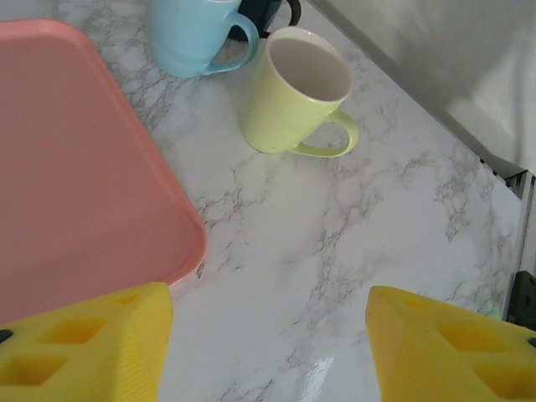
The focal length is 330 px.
grip width for the pale yellow-green mug at (296, 105) (inches): 3
dist the handle at (337, 116) to the pink tray at (99, 219) (inches): 8
more distant: the light blue mug at (187, 29) or the dark green mug at (261, 12): dark green mug
